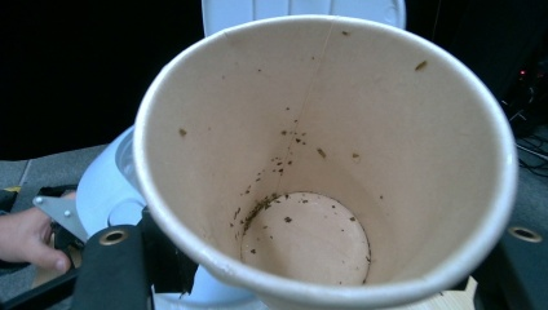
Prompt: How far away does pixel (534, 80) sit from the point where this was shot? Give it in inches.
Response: Pixel (534, 80) sits about 56.4 in away.

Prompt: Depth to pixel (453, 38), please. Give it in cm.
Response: Estimated at 119.6 cm.

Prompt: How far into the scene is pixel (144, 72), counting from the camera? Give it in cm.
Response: It's 116.6 cm away.

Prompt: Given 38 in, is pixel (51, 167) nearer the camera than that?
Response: No.

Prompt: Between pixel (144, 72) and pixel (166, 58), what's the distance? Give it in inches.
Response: About 4.5 in.

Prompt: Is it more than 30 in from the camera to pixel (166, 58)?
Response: Yes.

